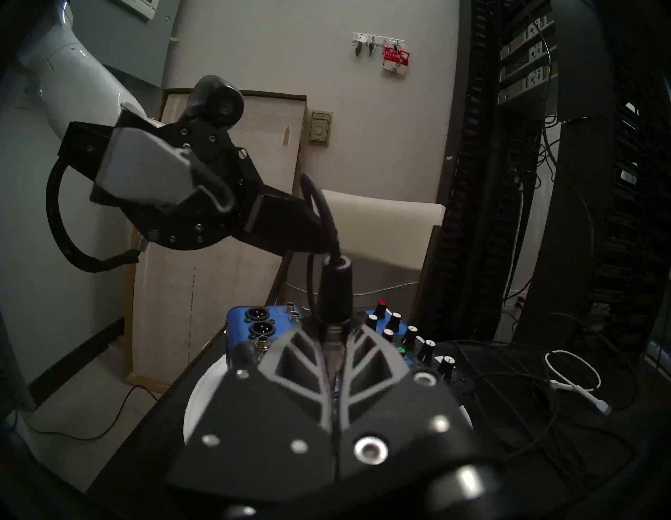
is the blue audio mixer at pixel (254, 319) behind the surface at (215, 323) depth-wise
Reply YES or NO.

NO

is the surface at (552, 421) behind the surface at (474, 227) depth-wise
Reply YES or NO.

NO

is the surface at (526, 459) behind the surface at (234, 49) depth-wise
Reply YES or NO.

NO

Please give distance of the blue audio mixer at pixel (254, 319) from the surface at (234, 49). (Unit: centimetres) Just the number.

123.1

